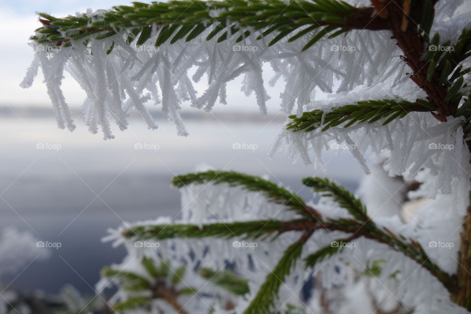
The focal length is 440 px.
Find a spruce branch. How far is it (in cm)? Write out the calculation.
Pixel: (297, 225)
Edges: (125, 230), (454, 279)
Span in pixels = √((454 - 125)² + (279 - 230)²) = 333 px
Real span ≈ 15.0 cm
Depth = focal length × real span / span in pixels = 440 × 15.0 / 333 = 19.8 cm
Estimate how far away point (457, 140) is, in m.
0.13
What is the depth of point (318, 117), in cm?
12.7
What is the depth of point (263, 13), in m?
0.12
